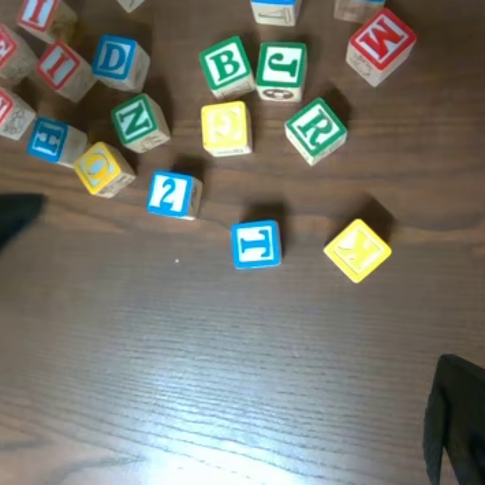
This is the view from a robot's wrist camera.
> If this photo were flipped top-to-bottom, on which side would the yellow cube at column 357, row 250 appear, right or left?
right
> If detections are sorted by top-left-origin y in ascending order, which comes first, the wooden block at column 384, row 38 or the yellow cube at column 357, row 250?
the wooden block
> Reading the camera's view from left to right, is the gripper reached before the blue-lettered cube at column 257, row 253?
yes
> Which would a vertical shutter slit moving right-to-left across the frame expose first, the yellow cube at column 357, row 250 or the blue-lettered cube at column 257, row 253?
the yellow cube
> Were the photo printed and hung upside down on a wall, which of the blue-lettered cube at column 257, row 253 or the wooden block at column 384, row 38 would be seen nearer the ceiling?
the blue-lettered cube
